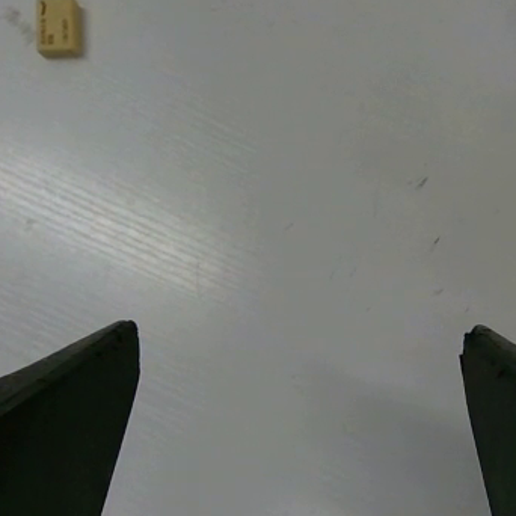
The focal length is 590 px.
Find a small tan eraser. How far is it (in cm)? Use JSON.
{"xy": [58, 12], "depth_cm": 34.6}
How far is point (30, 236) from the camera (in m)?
0.346
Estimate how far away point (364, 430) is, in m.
0.343
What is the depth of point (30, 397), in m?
0.095
